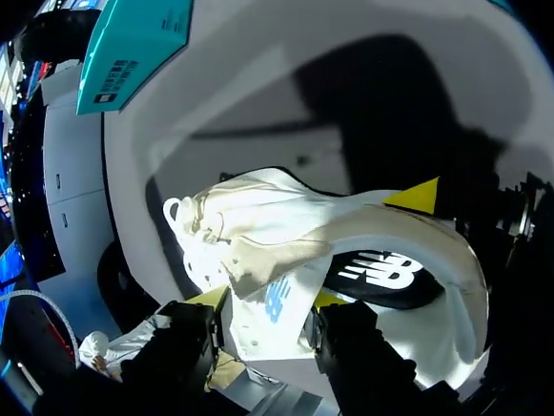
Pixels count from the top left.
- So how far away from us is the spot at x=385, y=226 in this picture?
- about 3.2 inches
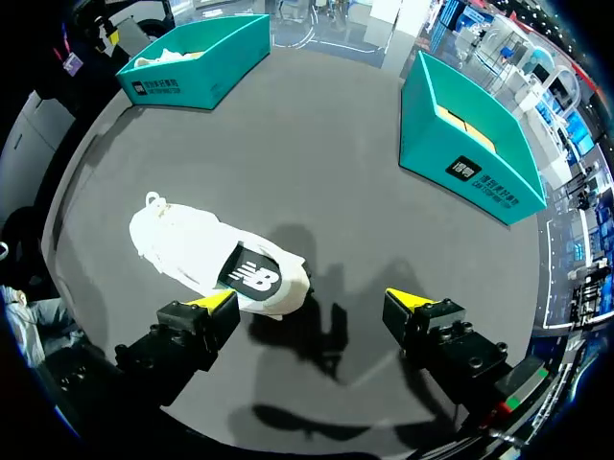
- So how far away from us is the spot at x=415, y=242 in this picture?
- about 12.1 inches
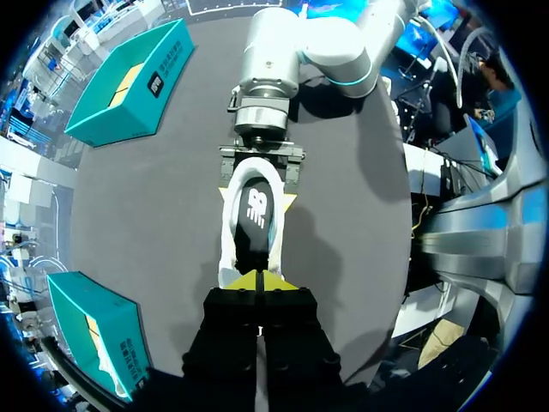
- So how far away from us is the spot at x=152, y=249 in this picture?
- about 12.4 inches
